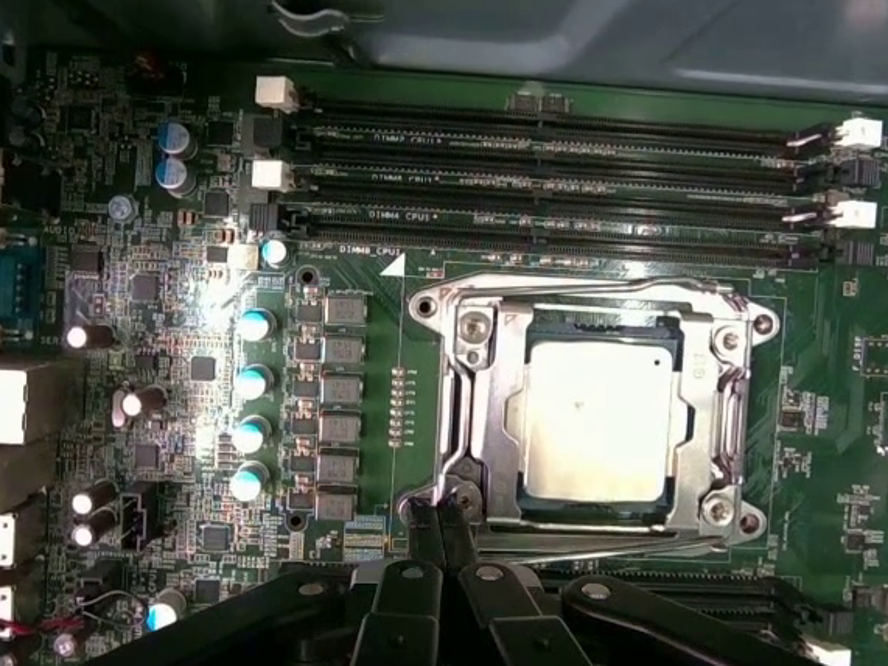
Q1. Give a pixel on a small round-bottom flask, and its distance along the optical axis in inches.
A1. Not found

Q2. depth of the cpu
Give it in inches. Digits only.
A2. 6.5

